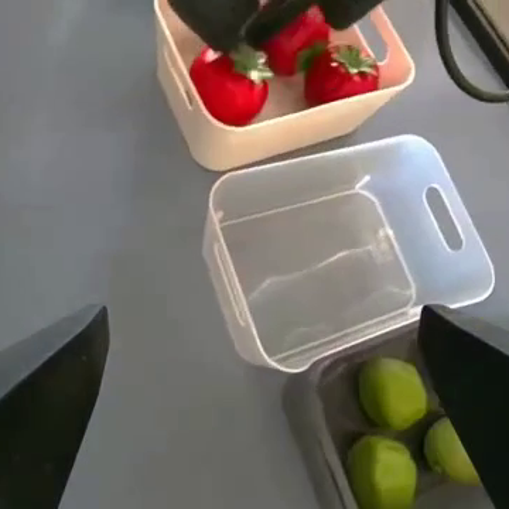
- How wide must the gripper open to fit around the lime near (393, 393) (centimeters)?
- I'd put it at 4.8 centimeters.
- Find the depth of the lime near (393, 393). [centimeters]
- I'd say 34.5 centimeters.
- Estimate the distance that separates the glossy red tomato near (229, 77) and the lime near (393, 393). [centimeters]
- That's roughly 27.4 centimeters.
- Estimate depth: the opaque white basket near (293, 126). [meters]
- Close to 0.367 meters.
